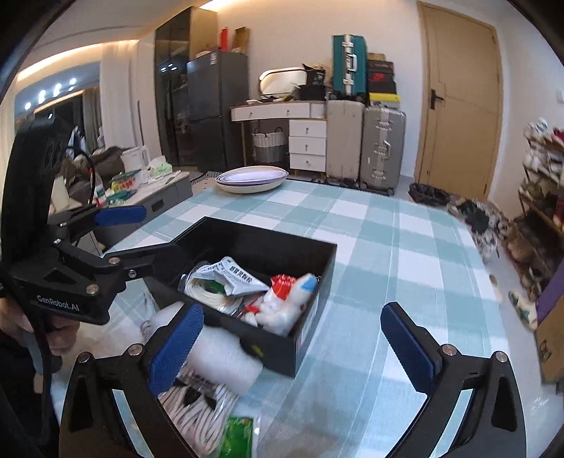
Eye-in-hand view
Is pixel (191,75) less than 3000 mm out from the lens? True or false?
true

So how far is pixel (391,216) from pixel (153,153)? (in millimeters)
Estimated: 3465 mm.

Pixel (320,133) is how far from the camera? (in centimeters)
Maybe 167.7 cm.

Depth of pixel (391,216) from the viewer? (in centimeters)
About 43.1 cm from the camera.

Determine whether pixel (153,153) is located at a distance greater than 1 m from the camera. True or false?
true

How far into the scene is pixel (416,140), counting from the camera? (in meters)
Around 1.725 m.

